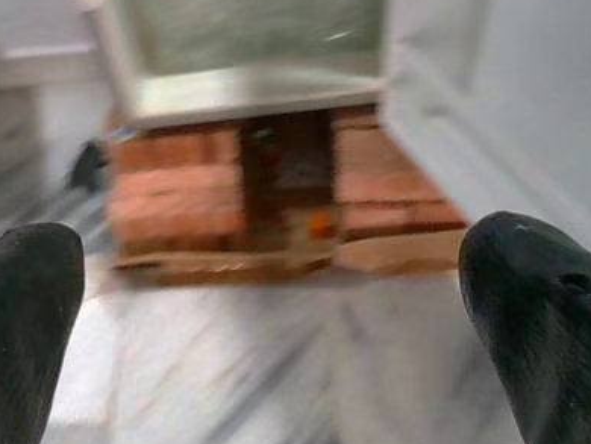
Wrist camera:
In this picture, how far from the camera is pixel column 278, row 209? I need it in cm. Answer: 105.1 cm or so.
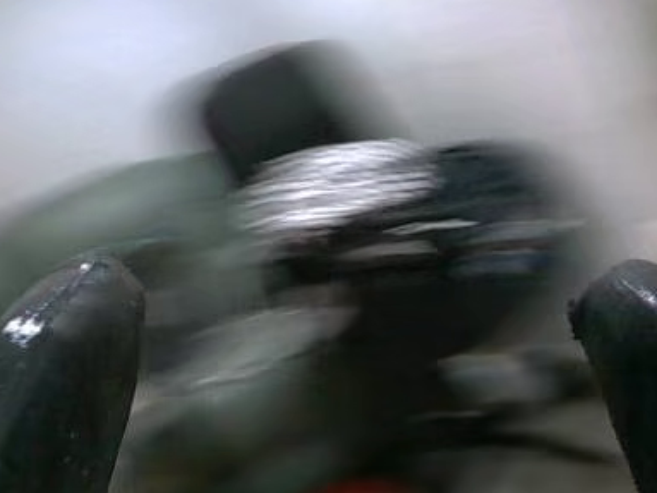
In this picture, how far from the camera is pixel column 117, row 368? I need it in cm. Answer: 8.4 cm or so.
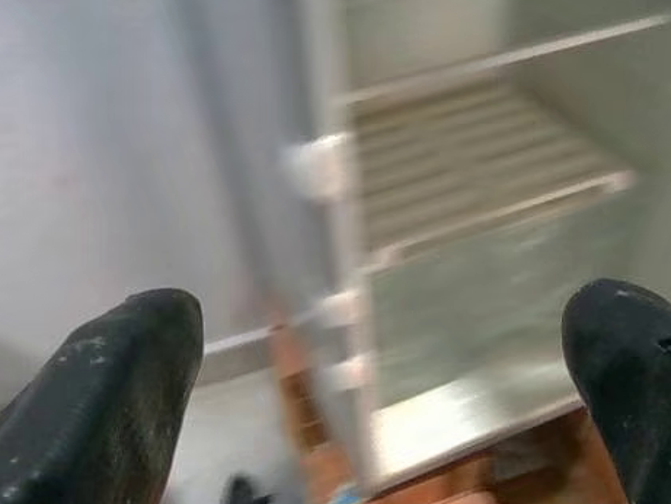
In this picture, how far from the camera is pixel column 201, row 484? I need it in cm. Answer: 90.7 cm or so.
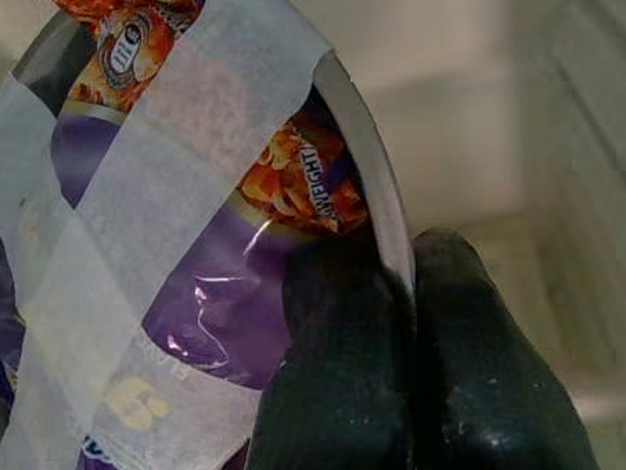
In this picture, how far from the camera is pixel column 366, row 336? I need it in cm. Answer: 6.6 cm or so.
